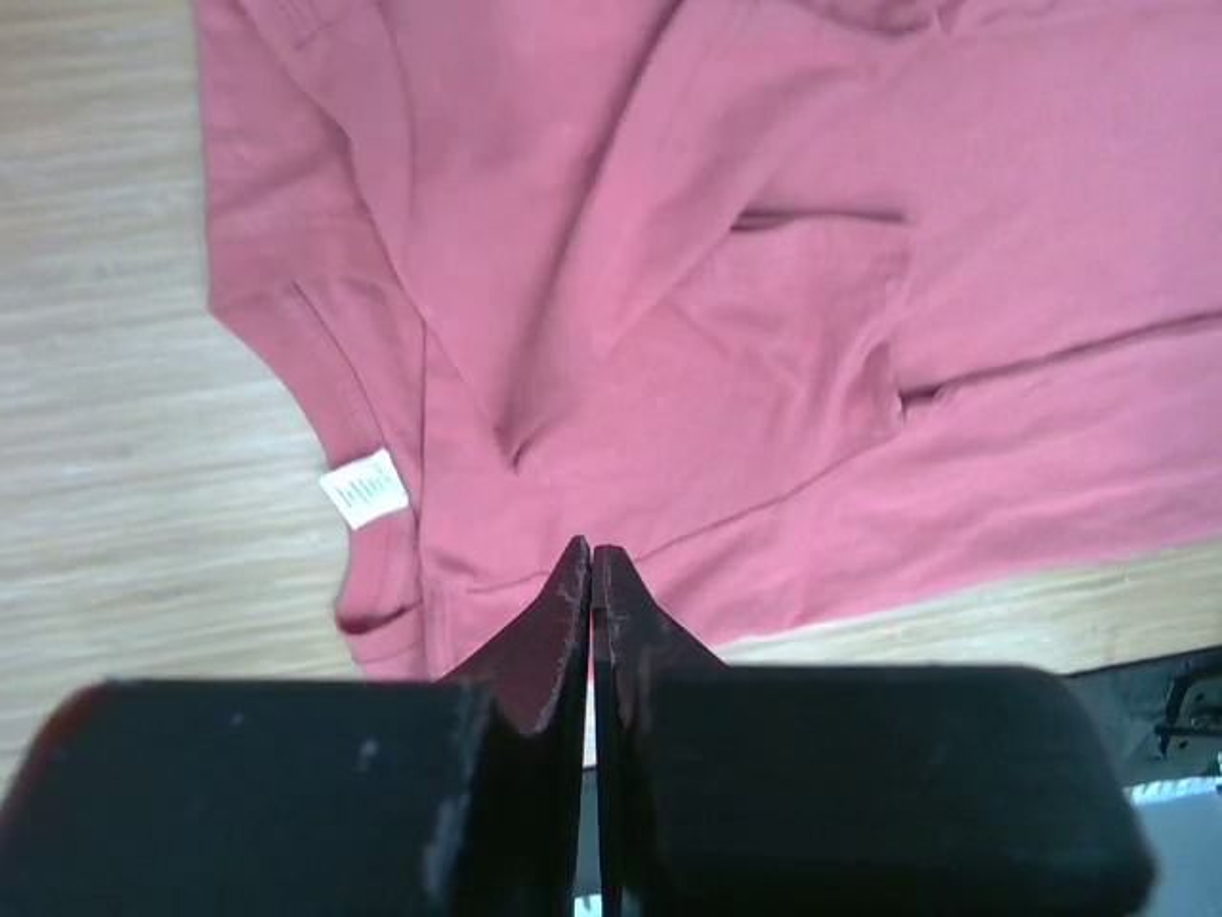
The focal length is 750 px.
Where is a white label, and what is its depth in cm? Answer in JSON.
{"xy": [367, 488], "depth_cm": 31.5}
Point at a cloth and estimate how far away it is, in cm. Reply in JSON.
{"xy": [816, 304], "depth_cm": 30.9}
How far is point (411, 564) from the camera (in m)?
0.34
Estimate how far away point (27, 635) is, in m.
0.32
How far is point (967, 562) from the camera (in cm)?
38.5
